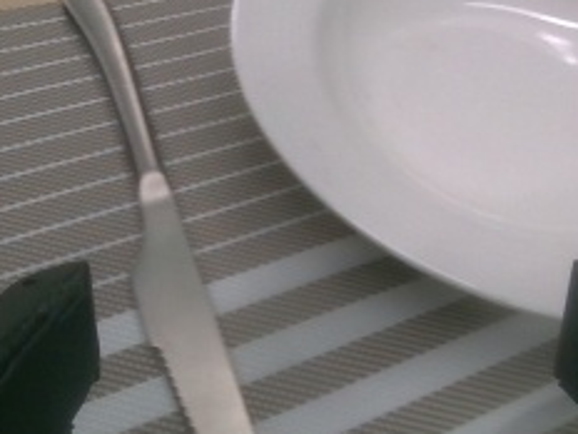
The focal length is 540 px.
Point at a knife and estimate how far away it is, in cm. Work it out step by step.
Location: (173, 280)
Edges: (135, 286), (194, 267)
Apparent span = sqrt((194 - 135)**2 + (286 - 267)**2) = 62 px
Real span ~ 1.9 cm
Distance = focal length * real span / apparent span = 540 * 1.9 / 62 = 16.5 cm
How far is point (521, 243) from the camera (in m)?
0.154
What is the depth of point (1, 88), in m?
0.203
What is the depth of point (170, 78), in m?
0.213
